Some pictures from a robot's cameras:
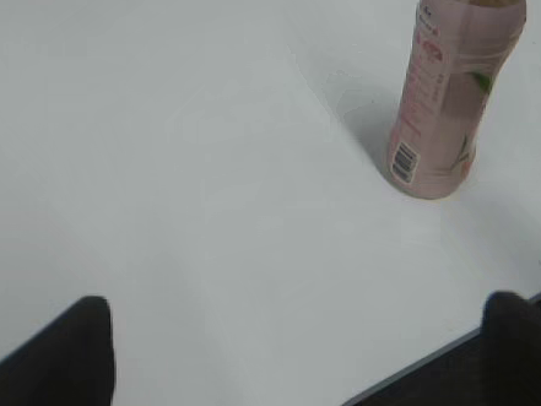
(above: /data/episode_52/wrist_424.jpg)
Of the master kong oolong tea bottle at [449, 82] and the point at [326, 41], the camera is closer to the master kong oolong tea bottle at [449, 82].
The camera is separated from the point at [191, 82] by 55.3cm.
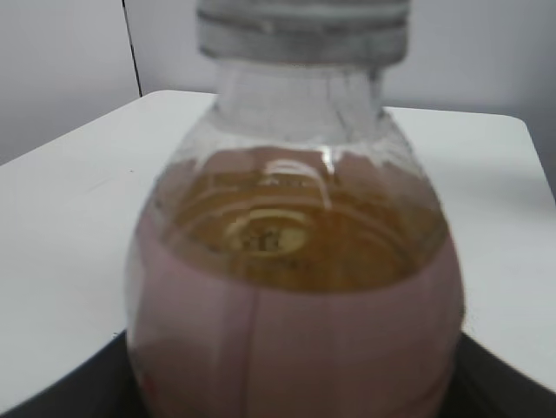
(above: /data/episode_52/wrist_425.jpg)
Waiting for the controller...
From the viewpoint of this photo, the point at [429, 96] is 62.0cm away.
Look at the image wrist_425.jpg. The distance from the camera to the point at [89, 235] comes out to 35.9cm.
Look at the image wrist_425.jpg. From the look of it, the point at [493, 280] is 30.0cm from the camera.
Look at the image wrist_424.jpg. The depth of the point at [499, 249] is 43.8cm.
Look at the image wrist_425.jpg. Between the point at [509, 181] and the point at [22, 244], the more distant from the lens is the point at [509, 181].
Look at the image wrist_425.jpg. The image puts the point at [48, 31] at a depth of 58.0cm.
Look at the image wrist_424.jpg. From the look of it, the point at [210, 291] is 42.1cm from the camera.
